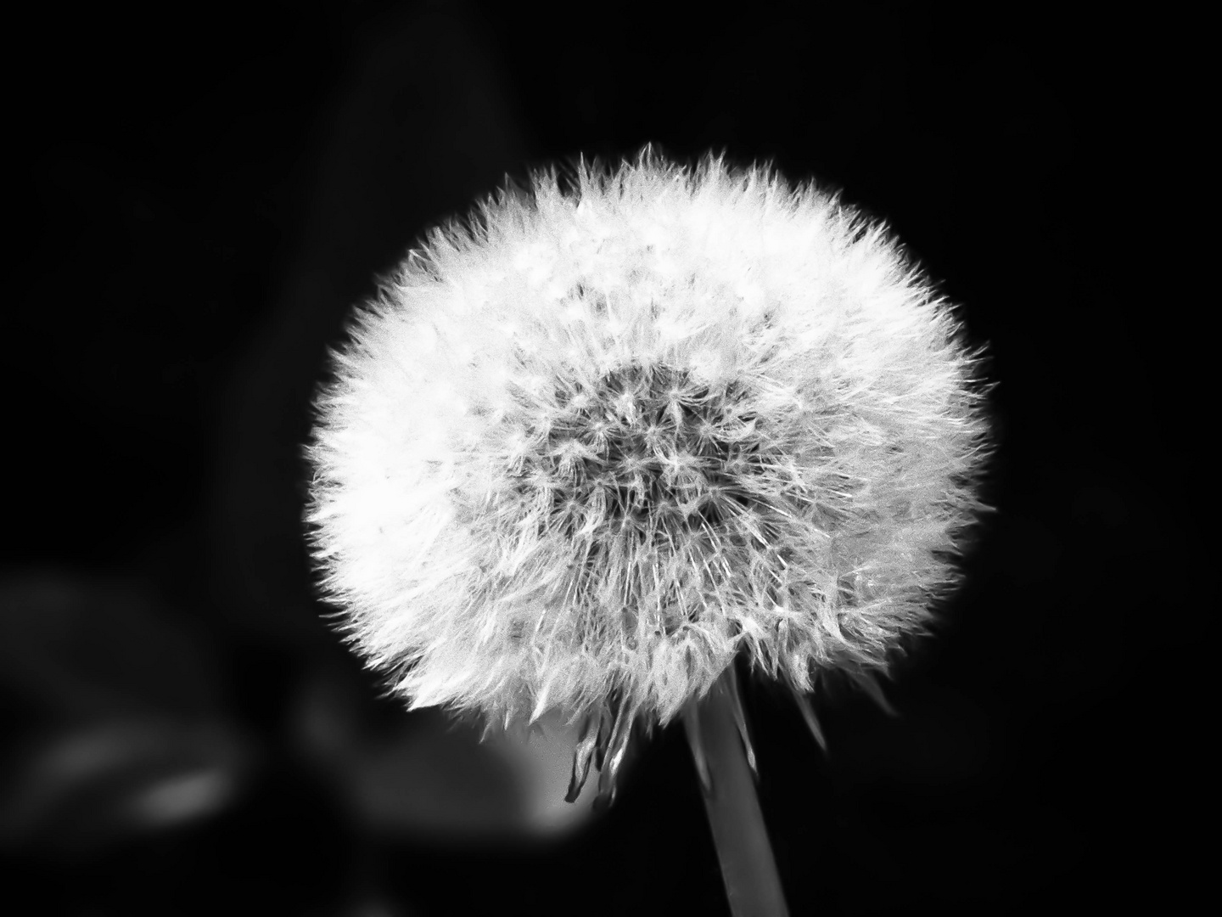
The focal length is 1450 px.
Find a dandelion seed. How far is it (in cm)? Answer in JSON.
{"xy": [647, 452], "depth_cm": 9.3}
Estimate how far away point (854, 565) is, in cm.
9.5
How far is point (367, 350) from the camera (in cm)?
10.1
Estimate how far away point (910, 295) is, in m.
0.100
